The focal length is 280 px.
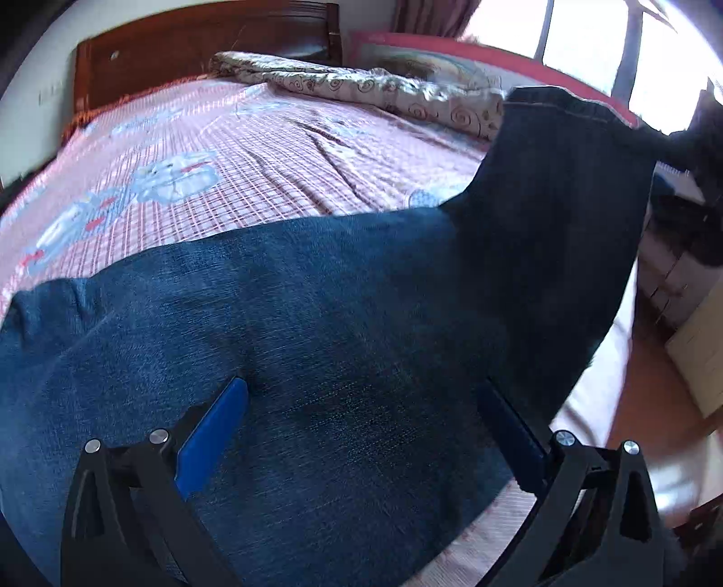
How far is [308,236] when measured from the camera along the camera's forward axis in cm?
16.4

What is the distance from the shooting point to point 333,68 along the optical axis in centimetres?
79.3

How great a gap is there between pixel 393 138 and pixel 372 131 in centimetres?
4.4

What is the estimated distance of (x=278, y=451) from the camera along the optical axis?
9.1cm

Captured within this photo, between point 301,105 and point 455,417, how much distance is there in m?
0.700

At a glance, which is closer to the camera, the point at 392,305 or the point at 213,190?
the point at 392,305

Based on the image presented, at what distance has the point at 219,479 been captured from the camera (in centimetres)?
7.8

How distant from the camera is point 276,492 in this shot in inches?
3.13

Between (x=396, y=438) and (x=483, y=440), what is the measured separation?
39mm

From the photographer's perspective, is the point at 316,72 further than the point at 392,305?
Yes

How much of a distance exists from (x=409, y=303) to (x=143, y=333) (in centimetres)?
13.8

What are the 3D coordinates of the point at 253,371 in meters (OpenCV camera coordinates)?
(-0.045, 0.029, 0.109)

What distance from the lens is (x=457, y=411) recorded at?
0.106 m

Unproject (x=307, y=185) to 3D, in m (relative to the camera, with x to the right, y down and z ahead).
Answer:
(-0.049, -0.109, 0.239)

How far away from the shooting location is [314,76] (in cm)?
64.4

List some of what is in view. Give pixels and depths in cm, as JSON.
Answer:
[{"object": "crumpled quilt", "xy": [361, 86], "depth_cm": 56.3}, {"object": "jeans", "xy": [316, 325], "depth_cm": 12.6}, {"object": "pink checked bedspread", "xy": [217, 171], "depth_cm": 24.9}]

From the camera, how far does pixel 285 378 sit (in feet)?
0.360
